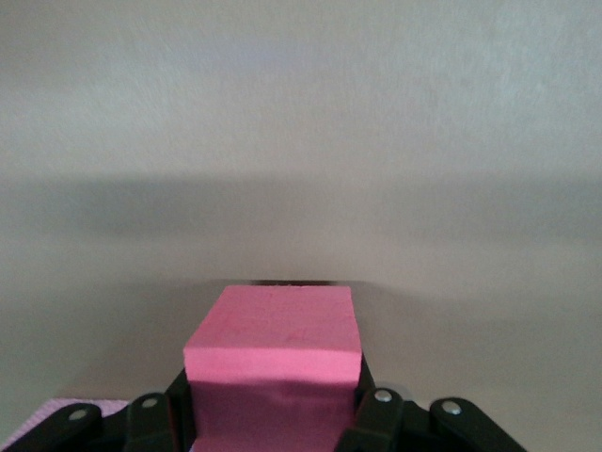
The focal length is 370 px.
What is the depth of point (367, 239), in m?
0.18
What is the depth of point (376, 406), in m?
0.11
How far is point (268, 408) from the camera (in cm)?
11.9
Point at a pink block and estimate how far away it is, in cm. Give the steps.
Pixel: (273, 358)
Edge pixels: (185, 369), (359, 369)
Apparent size = 359 - 185 = 174 px
True size ~ 5.6 cm
Distance from the camera = focal length * true size / apparent size = 370 * 5.6 / 174 = 11.9 cm
